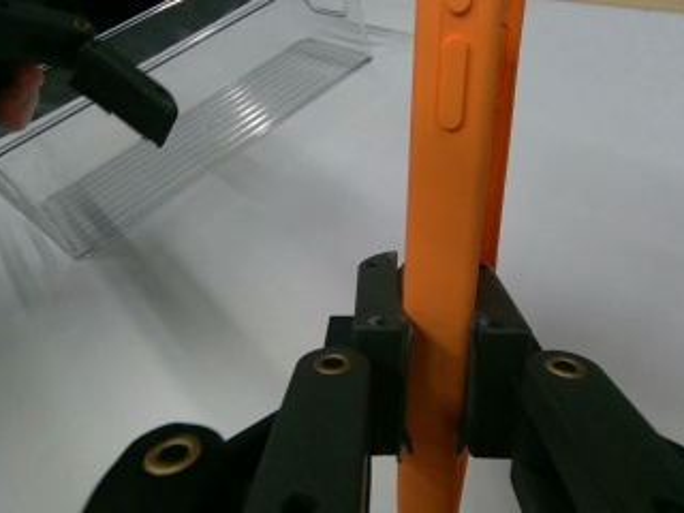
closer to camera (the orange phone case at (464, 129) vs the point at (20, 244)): the orange phone case at (464, 129)
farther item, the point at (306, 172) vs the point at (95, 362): the point at (306, 172)
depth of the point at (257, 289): 23cm
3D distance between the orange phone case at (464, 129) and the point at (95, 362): 22cm
